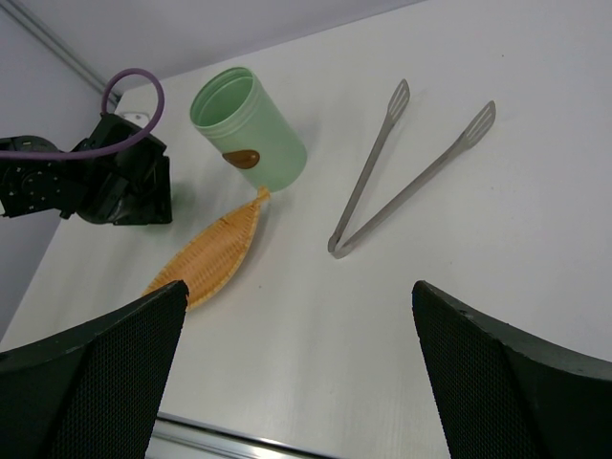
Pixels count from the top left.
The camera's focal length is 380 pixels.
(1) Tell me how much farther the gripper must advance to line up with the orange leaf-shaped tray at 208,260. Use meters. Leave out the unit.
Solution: 0.252
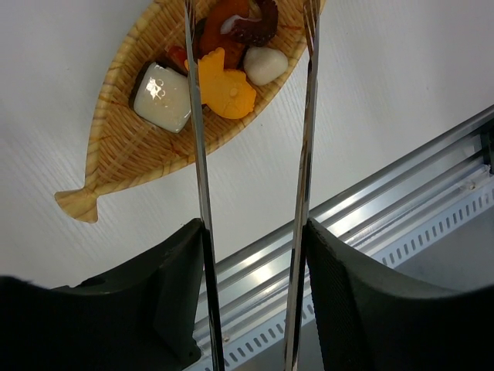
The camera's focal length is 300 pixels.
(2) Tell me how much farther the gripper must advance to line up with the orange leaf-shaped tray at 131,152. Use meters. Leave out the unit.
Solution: 0.089
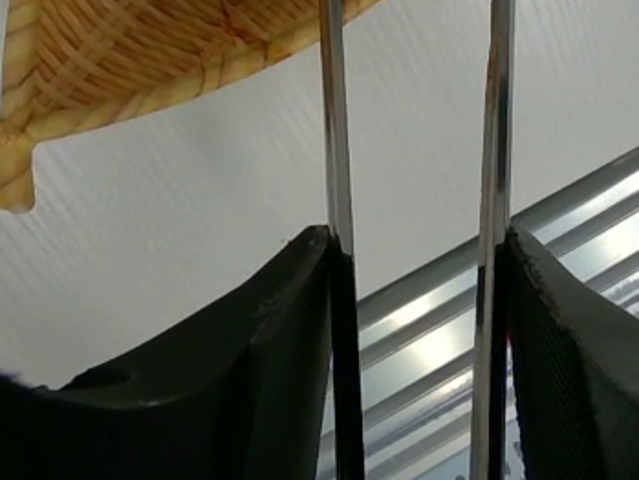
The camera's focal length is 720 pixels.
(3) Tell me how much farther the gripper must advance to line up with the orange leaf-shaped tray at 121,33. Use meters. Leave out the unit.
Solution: 0.085
